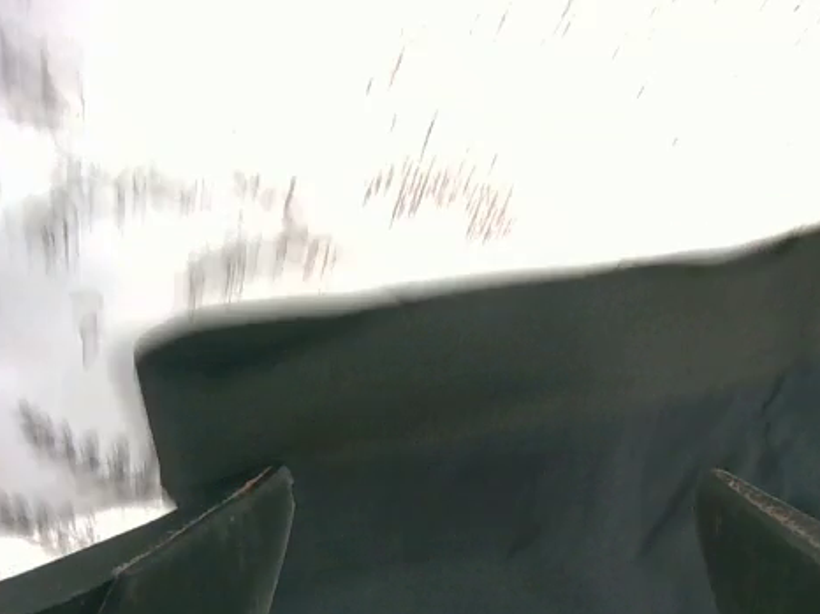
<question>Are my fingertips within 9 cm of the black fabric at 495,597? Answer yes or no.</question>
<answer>yes</answer>
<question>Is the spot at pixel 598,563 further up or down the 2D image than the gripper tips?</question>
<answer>down</answer>
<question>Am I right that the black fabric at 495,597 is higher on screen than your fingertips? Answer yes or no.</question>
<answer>no</answer>
